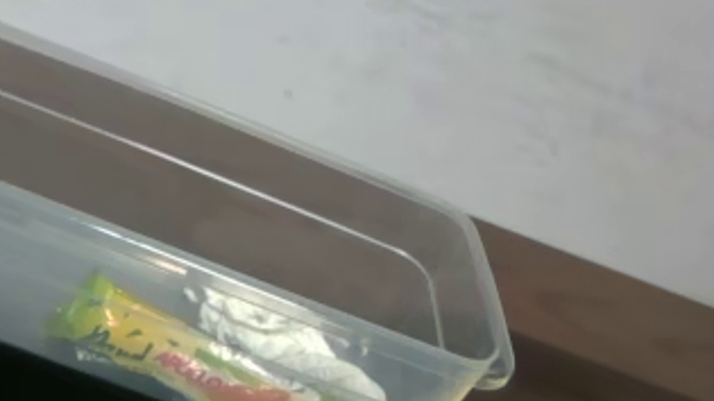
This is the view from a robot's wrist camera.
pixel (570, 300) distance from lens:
0.596 metres
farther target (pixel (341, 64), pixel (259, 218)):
Pixel (341, 64)
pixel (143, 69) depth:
0.576 metres
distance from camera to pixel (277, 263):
0.388 metres
